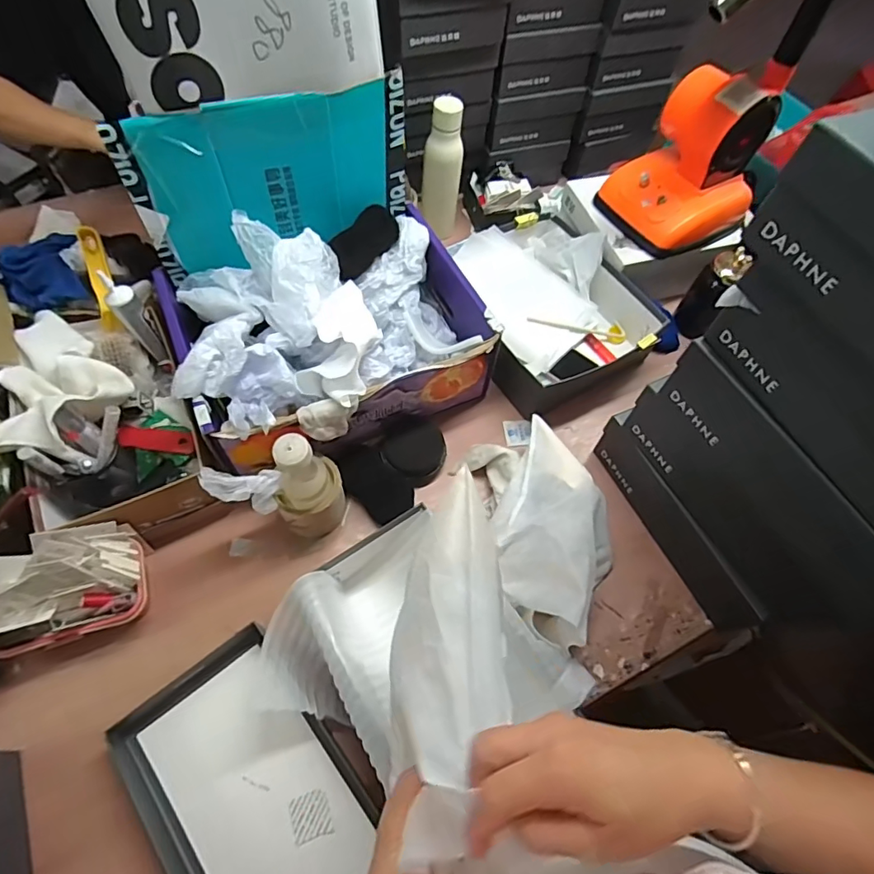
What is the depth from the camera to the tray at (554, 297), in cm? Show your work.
Opposite edges: (493, 226), (578, 396)
Real span across the line of sight ≈ 31.3 cm
Apparent span = sqrt((578 - 493)^2 + (396 - 226)^2) = 190 px
Focal length ≈ 520 px
Depth = focal length * real span / apparent span = 520 * 31.3 / 190 = 85.7 cm
